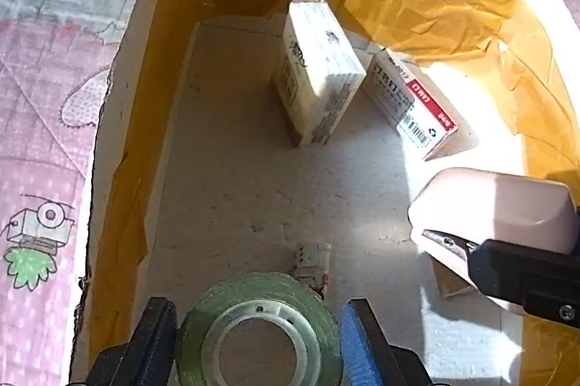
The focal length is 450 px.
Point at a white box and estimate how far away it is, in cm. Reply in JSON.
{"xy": [320, 73], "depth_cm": 20.8}
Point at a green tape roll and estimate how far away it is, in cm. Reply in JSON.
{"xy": [275, 298], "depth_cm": 12.1}
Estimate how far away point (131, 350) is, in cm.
9.4
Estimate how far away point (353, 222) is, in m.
0.256
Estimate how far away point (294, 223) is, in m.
0.251
